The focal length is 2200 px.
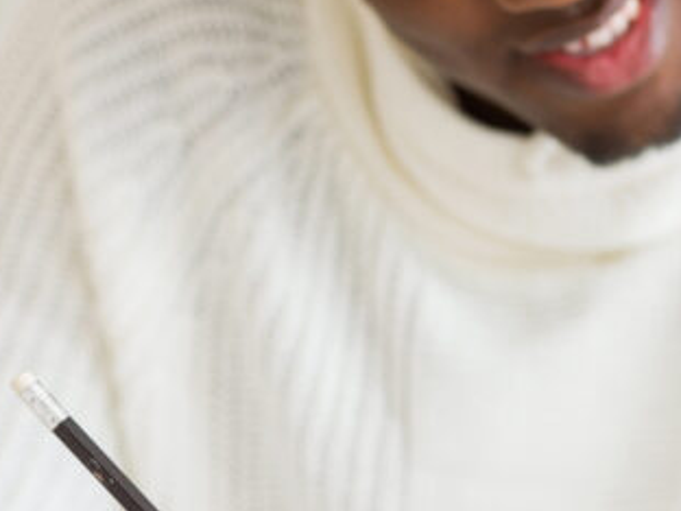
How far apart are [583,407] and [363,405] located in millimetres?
136

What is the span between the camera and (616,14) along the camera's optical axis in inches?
48.4

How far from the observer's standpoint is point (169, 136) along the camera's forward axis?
1.41 meters

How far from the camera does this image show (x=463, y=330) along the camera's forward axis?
1374 mm

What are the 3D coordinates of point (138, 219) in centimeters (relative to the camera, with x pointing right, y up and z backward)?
(-13, 2, -137)

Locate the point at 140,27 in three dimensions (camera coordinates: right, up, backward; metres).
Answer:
(-0.13, 0.15, -1.43)

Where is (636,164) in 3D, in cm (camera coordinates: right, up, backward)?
(18, 5, -132)

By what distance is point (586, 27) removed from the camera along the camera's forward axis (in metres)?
1.22

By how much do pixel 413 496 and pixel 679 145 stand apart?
266 mm

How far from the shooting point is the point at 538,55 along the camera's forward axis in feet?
4.10

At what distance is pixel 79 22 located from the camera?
1413 mm

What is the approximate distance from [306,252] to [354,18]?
6.5 inches

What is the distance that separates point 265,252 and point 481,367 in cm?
16

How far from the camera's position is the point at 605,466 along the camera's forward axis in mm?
1342

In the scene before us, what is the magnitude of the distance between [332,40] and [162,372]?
0.25 metres

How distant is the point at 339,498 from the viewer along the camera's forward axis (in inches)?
53.2

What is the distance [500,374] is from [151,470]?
0.74 feet

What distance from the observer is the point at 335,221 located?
1415 mm
